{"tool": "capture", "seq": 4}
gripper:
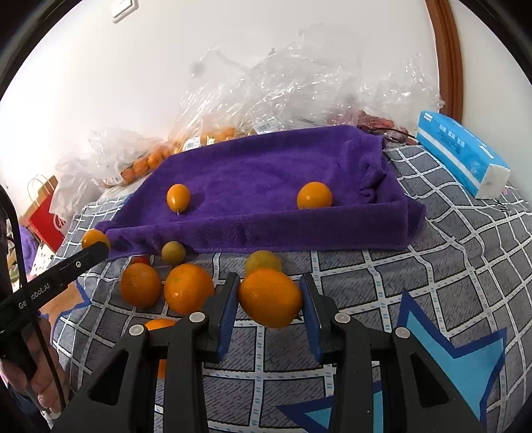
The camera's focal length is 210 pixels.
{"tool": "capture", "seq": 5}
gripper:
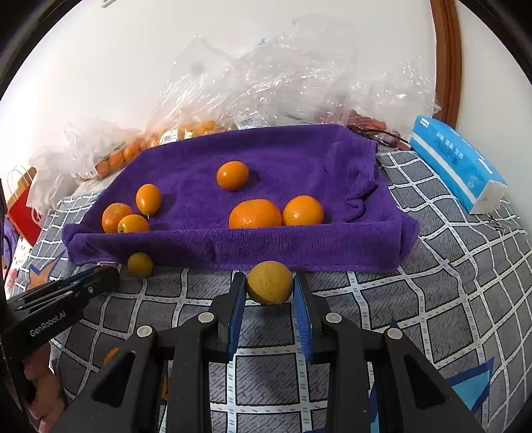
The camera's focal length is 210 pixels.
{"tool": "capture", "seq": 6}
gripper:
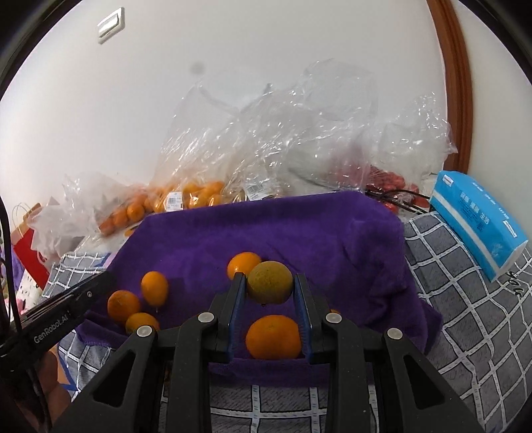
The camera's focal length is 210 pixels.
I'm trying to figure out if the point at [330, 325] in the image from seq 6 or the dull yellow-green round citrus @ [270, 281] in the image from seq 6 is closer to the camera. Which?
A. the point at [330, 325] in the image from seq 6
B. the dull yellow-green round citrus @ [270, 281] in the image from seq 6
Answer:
A. the point at [330, 325] in the image from seq 6
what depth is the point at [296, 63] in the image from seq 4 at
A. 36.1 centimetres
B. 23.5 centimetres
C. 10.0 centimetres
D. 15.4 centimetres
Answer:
B. 23.5 centimetres
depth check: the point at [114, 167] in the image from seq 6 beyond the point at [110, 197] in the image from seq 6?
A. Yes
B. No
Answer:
A. Yes
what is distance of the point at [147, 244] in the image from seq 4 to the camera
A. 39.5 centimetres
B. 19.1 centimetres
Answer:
B. 19.1 centimetres
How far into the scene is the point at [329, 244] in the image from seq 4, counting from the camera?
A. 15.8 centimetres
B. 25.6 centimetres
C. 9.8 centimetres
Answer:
A. 15.8 centimetres
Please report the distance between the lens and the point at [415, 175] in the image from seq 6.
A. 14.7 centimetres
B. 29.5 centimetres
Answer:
B. 29.5 centimetres
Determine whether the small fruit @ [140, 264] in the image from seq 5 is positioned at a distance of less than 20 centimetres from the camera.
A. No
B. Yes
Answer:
B. Yes
